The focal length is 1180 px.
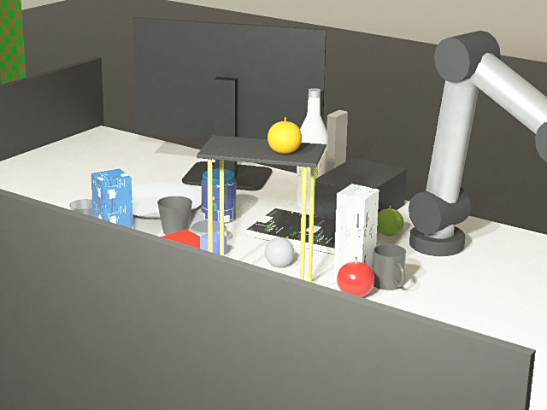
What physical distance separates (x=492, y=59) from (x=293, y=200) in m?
0.720

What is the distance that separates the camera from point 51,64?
671.1 centimetres

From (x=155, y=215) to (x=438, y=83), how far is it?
3824mm

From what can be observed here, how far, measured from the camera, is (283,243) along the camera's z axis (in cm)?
260.7

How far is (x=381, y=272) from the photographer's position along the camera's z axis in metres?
2.522

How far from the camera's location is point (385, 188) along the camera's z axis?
9.465ft

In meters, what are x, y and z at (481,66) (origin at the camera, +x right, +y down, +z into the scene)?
(0.445, -0.297, 2.514)

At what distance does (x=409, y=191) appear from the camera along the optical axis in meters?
4.886

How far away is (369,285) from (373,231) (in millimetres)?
146

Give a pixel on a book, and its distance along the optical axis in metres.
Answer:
(291, 230), 2.795 metres

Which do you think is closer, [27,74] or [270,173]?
[270,173]

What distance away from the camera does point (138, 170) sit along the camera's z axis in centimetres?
321.7

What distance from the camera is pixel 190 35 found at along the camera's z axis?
3050 millimetres

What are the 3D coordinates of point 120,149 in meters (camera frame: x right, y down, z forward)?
(-0.439, -0.161, 3.383)

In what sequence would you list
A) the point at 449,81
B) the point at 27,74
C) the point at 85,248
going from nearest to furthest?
the point at 85,248 → the point at 449,81 → the point at 27,74

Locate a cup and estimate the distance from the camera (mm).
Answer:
(174, 213), 2758 mm

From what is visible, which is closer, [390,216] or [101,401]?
[101,401]

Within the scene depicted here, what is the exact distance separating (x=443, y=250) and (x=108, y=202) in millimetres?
767

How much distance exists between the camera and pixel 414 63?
6.855m
